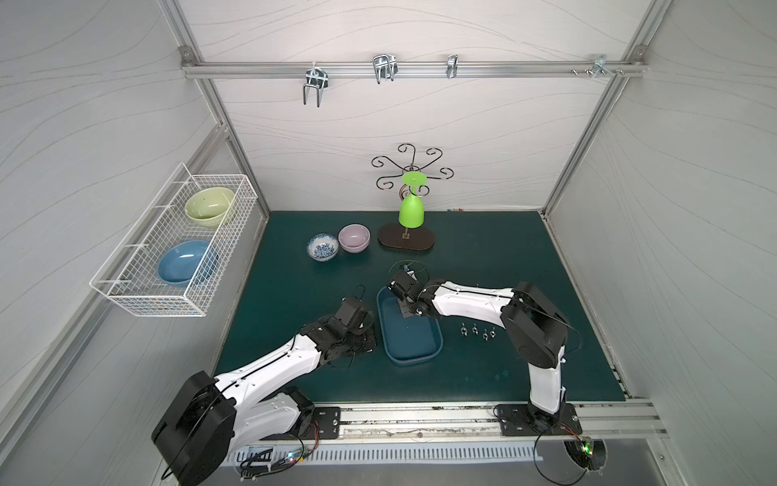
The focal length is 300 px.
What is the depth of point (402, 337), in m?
0.894
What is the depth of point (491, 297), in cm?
56.2
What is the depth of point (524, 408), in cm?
77.0
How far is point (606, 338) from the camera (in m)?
0.951
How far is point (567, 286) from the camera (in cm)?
102.4
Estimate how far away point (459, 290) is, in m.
0.619
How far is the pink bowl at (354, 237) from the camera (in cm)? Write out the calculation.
Edge pixels: (338, 237), (371, 237)
Real size ~ 11.9 cm
Size in the image = 371 - 338 = 33 px
Distance from the camera = focal length * real size / size in the image = 300 * 11.9 / 33 = 108.2 cm
